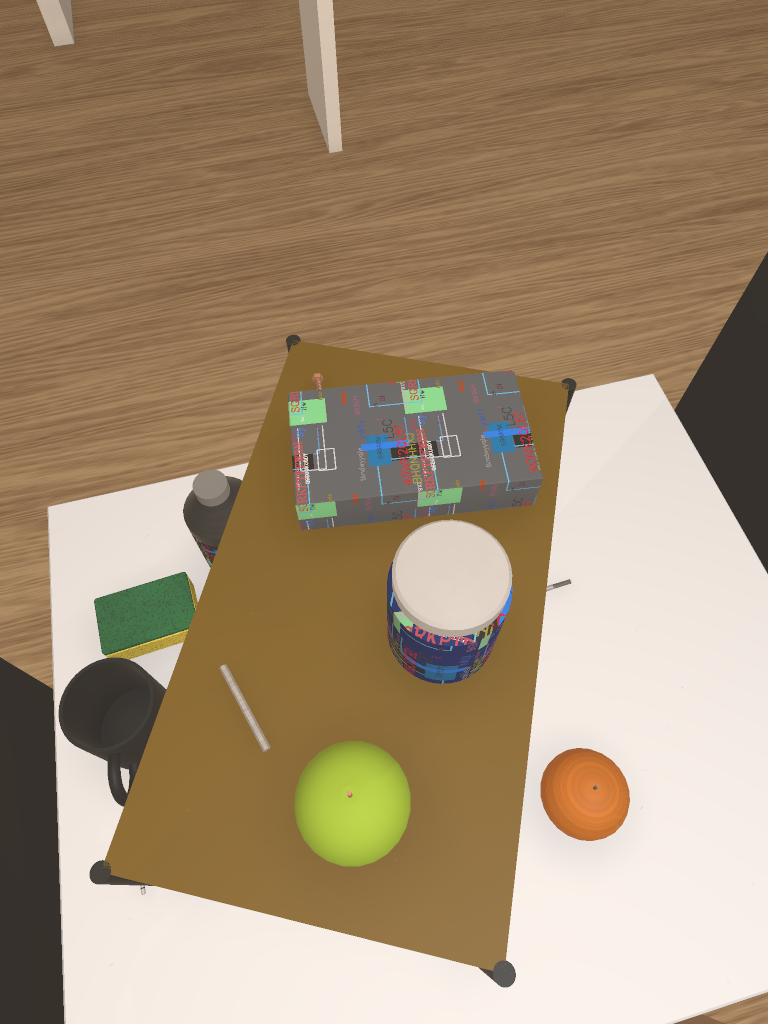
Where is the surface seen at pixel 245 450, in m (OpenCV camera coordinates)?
(-0.343, -0.152, 1.722)

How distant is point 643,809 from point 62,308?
1947 mm

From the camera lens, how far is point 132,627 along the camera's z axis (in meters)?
0.650

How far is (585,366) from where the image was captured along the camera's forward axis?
6.040ft

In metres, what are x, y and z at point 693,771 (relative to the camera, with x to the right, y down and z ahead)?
(0.274, 0.230, 0.617)

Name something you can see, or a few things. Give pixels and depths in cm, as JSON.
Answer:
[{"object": "sponge", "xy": [146, 616], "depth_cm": 65.6}, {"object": "box", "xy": [411, 450], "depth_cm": 49.4}]

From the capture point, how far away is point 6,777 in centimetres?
100.5

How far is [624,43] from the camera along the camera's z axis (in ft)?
8.441

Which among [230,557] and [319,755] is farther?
[230,557]

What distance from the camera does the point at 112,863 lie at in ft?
1.328

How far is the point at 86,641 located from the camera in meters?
0.679

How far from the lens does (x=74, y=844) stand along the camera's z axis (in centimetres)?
59.3

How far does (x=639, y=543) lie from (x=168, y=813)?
0.522 metres

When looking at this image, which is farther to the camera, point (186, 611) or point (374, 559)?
point (186, 611)

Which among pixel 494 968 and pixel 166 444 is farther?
pixel 166 444

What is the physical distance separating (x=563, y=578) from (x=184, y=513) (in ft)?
1.237

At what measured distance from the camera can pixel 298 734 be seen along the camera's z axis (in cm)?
43.9

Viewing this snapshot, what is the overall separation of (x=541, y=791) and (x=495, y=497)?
0.261 metres
